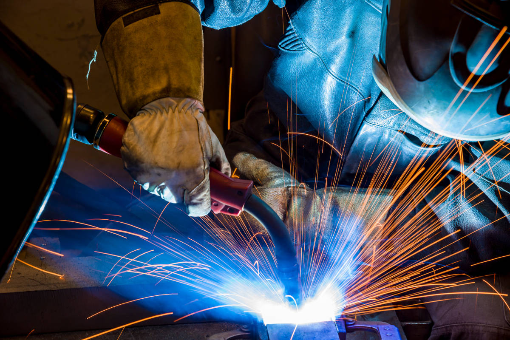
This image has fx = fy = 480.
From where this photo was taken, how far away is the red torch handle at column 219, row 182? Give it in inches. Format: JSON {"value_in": 22.6}
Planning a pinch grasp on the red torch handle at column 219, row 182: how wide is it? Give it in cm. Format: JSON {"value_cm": 4.7}
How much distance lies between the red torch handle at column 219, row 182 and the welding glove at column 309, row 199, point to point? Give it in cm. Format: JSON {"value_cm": 27.4}
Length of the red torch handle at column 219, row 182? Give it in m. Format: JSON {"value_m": 0.196}
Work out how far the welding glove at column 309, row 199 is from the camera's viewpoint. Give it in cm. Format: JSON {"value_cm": 81.0}
